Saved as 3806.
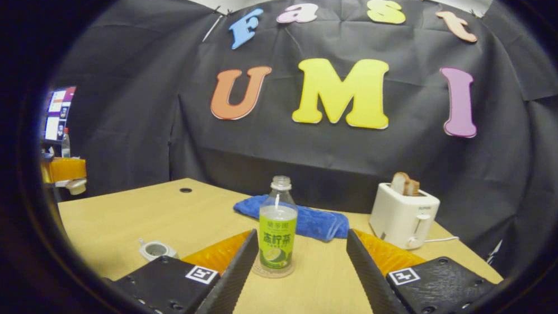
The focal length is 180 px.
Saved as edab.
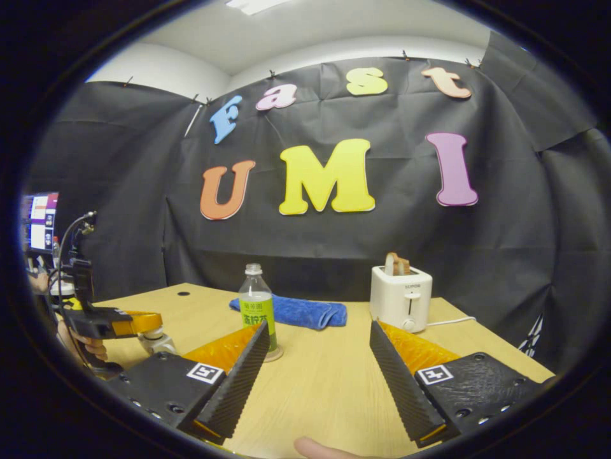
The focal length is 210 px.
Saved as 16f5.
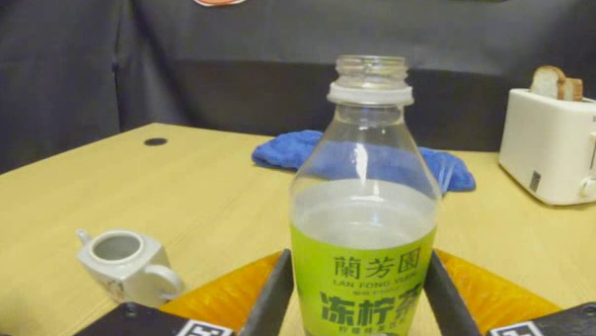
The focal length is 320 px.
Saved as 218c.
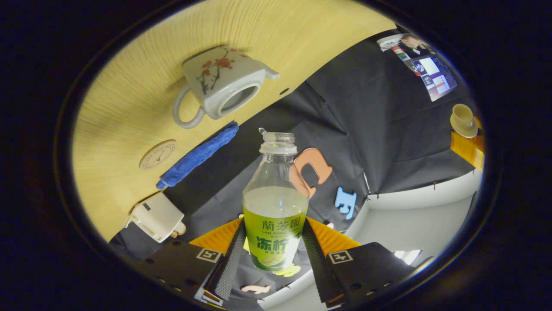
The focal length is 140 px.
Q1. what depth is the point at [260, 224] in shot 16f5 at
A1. About 35.9cm

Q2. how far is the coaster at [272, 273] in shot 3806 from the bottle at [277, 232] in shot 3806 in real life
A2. About 12.5cm

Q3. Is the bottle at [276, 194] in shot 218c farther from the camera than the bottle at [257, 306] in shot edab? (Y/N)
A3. N

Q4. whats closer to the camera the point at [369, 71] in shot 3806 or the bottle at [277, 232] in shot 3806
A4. The bottle at [277, 232] in shot 3806

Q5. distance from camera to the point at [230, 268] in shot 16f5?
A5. About 27.9cm

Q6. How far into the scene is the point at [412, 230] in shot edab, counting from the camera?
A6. About 58.2cm

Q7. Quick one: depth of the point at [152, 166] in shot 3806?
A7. About 93.9cm

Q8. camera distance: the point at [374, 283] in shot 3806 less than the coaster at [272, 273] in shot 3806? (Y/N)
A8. Y

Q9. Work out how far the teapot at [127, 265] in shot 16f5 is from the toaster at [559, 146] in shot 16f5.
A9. About 47.2cm

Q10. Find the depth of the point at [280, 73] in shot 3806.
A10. About 71.8cm

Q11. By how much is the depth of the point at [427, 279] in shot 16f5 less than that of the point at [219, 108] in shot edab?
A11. 96.7cm

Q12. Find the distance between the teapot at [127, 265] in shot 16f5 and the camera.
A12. About 18.2cm

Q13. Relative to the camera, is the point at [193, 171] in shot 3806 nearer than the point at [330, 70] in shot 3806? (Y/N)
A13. N

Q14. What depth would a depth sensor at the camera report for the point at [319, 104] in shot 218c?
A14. About 95.9cm

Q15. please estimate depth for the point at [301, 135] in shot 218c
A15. About 84.1cm

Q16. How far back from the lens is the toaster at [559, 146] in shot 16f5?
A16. About 30.5cm

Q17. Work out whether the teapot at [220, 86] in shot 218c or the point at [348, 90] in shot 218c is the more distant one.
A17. The point at [348, 90] in shot 218c

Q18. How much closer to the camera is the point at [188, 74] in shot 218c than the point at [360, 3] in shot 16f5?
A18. 48.2cm

